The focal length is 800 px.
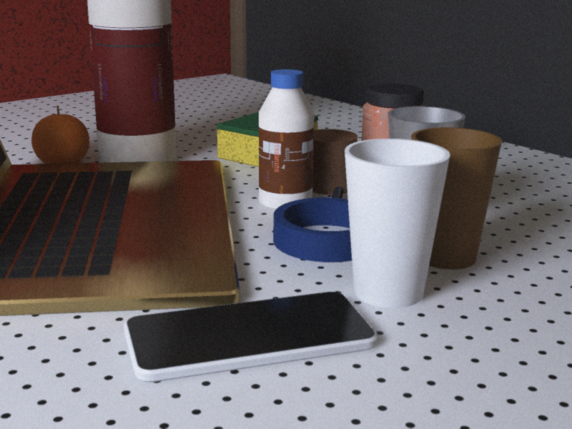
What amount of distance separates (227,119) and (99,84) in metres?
0.28

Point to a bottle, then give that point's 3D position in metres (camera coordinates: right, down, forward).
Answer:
(285, 141), at (0.000, -0.068, 0.750)

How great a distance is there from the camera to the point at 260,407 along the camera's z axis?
0.46m

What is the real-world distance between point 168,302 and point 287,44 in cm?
90.9

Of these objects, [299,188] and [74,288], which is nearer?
[74,288]

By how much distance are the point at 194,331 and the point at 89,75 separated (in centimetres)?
85.3

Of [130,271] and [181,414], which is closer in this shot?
[181,414]

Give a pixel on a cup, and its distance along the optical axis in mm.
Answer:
(462, 193), 613 mm

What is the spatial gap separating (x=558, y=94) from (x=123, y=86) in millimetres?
542

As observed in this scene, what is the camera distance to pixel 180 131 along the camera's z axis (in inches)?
41.48

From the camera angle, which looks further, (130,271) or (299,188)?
(299,188)

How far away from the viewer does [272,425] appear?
1.450ft

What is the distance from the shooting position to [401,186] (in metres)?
0.54

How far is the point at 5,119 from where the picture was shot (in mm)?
1107

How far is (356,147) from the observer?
22.97 inches

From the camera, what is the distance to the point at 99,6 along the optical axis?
0.83 metres

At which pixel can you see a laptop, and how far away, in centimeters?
[114, 237], 66.7 centimeters

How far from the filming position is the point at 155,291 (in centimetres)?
57.2

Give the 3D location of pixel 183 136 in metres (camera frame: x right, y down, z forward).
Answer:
(-0.131, -0.099, 1.026)

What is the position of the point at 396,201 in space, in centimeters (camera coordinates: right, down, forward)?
(7.4, -0.9, 54.1)

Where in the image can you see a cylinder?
(330, 159)
